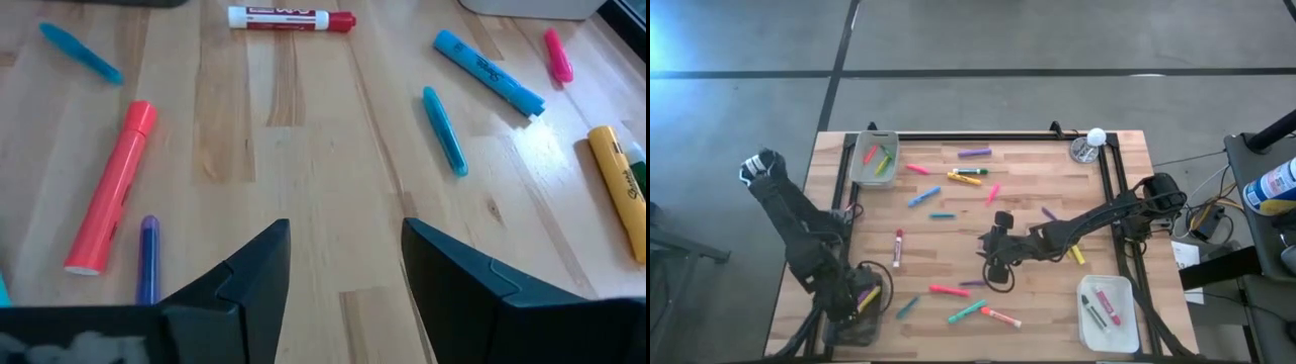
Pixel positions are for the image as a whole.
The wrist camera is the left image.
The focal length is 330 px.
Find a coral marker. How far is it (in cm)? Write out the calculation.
Location: (106, 192)
Opposite edges: (82, 273), (151, 105)
Apparent size = sqrt((151 - 82)^2 + (273 - 105)^2) = 182 px
Real size ≈ 11.9 cm
Distance = focal length * real size / apparent size = 330 * 11.9 / 182 = 21.6 cm
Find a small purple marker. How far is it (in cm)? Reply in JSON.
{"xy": [148, 257], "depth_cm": 18.9}
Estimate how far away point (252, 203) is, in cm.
22.2
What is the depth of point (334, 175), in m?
0.242
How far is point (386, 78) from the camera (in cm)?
30.3
